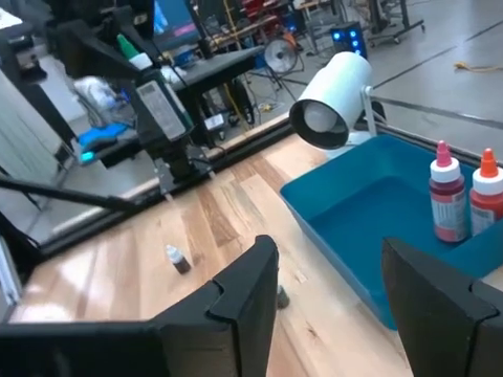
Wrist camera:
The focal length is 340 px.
When adding a border on one side to centre the bottle at column 446, row 181, which side is left without a border, left or right?

Left.

Suppose a robot must pull the bottle at column 446, row 181, not push it, so it ends up further off-centre in the image. Which side of the bottle at column 446, row 181 should the gripper hold, right or left?

Right.

